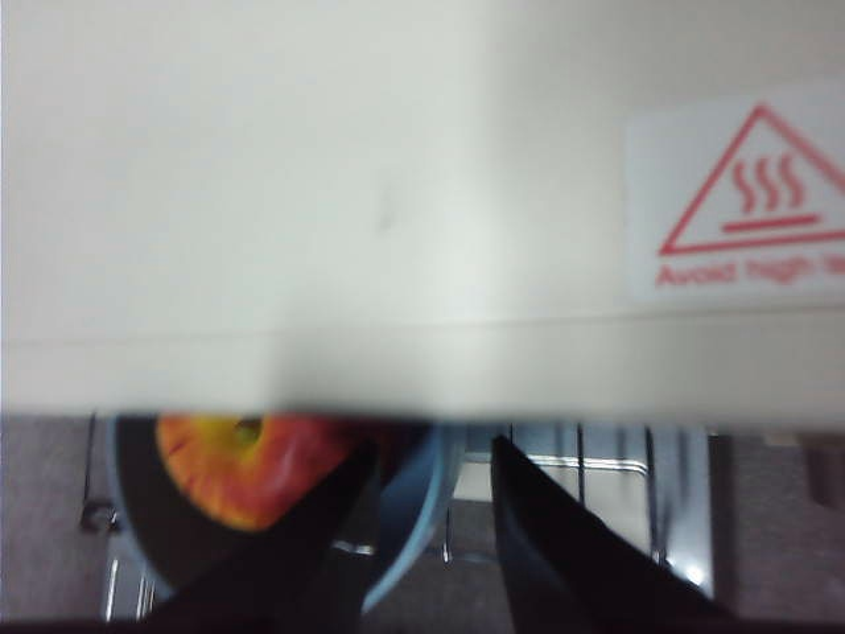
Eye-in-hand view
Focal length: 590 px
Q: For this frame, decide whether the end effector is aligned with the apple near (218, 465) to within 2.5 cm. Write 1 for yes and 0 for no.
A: 0
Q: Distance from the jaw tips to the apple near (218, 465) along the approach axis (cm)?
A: About 2.8 cm along the axis.
